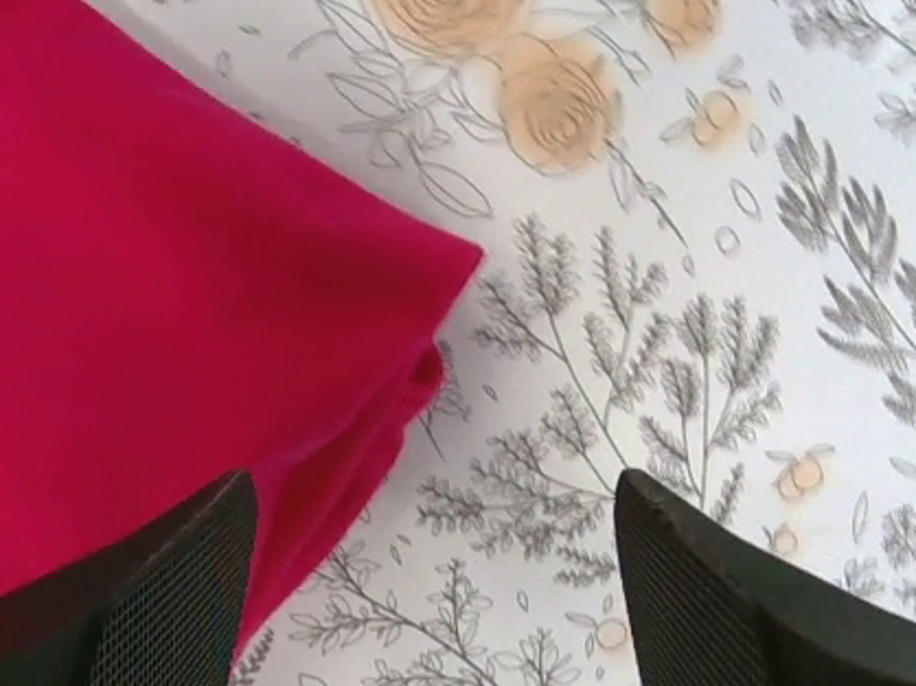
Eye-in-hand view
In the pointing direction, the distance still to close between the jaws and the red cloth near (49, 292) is 52 millimetres.
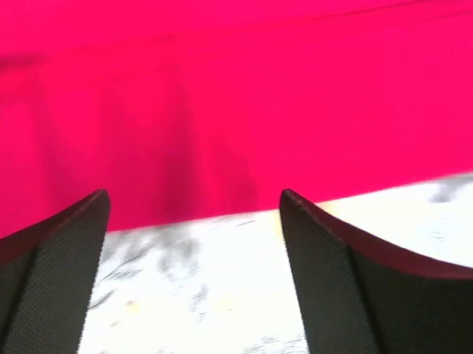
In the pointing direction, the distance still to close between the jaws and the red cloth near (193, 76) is 98 millimetres.
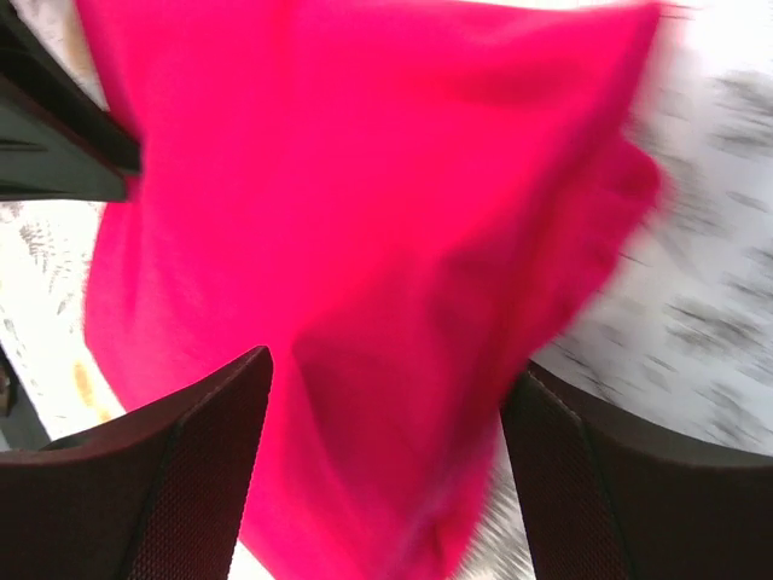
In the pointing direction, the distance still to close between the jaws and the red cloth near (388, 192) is 34 millimetres.
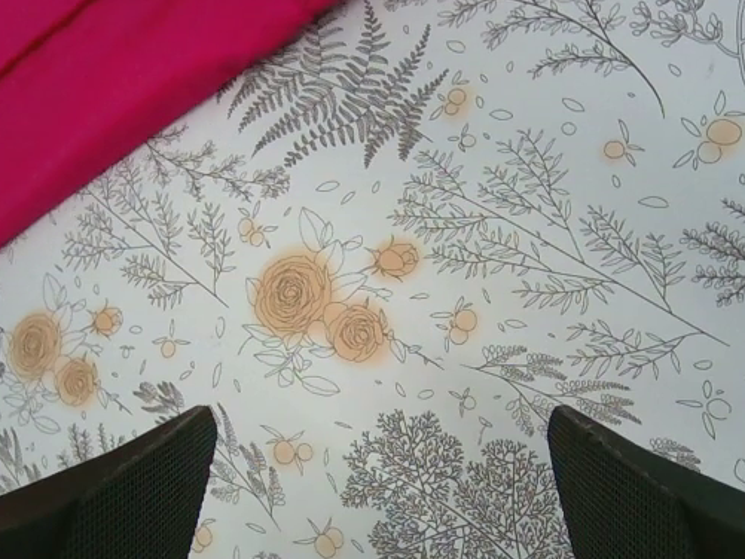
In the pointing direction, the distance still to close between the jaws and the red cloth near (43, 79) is 283 millimetres.
